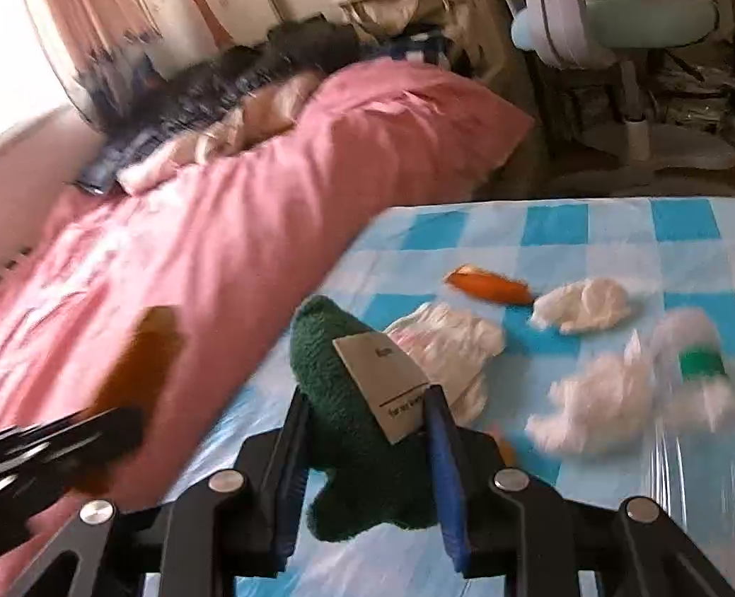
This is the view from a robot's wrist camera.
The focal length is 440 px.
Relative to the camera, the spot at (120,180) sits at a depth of 1011 millimetres.
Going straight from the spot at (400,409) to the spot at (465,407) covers 136 millimetres.
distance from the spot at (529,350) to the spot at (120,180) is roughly 1131 millimetres
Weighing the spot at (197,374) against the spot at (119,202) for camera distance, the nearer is the spot at (197,374).
